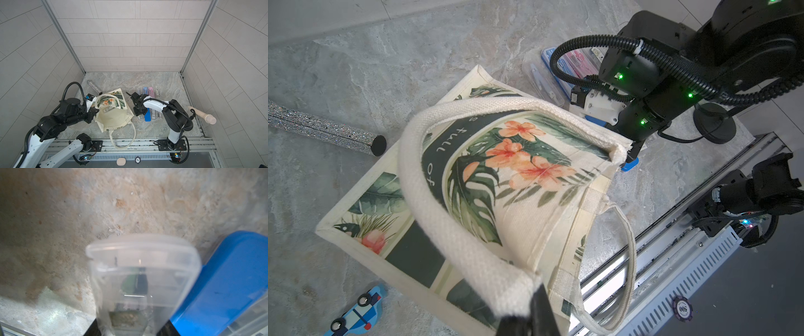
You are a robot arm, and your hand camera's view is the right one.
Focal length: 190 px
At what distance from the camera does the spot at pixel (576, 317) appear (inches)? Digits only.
12.1

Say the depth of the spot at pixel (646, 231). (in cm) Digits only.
41.0

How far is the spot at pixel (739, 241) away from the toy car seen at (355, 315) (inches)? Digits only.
29.2

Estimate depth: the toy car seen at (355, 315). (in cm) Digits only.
26.3

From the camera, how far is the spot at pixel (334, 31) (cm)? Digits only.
41.3

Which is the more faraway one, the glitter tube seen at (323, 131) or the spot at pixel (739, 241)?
spot at pixel (739, 241)

